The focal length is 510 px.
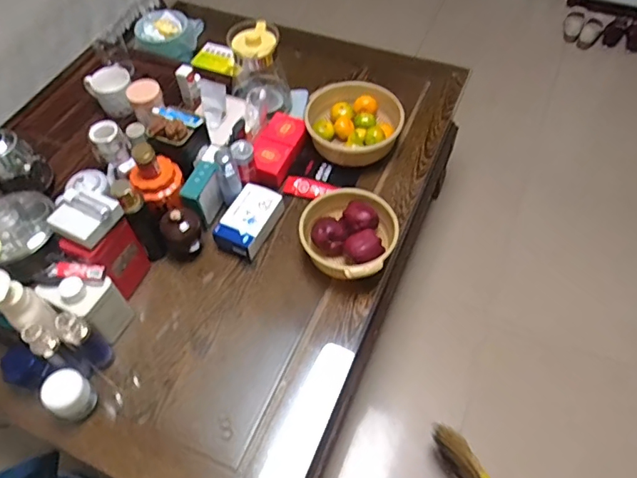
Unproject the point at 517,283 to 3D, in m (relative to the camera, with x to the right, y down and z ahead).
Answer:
(0.737, 0.165, 1.879)

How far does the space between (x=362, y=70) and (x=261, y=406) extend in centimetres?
107.0

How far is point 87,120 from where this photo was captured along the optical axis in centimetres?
126.9

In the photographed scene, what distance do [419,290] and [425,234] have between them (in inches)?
8.20

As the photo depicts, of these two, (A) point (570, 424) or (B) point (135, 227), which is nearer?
(B) point (135, 227)

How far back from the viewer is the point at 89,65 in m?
1.376

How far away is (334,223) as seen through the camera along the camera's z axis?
107.4cm

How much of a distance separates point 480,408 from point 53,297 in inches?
54.96

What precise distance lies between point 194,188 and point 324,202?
0.280 meters

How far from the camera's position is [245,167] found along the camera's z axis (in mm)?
1152

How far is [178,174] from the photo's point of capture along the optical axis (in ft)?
3.553

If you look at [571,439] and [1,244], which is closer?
[1,244]

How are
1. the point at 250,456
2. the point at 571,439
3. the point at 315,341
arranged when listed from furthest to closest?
the point at 571,439 > the point at 315,341 > the point at 250,456

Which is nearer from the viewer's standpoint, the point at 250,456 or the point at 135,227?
the point at 250,456

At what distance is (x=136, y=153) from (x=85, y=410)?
0.490m

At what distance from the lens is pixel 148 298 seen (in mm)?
1095

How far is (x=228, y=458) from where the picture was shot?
0.895 meters

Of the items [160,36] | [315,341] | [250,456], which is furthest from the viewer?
[160,36]

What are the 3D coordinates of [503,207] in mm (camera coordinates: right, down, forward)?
(716, -121, 1967)

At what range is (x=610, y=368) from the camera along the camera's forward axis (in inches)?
63.87

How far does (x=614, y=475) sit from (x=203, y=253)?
1407 millimetres

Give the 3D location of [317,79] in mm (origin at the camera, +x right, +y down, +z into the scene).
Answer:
(-2, -495, 1577)

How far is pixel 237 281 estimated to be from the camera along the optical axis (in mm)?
1107
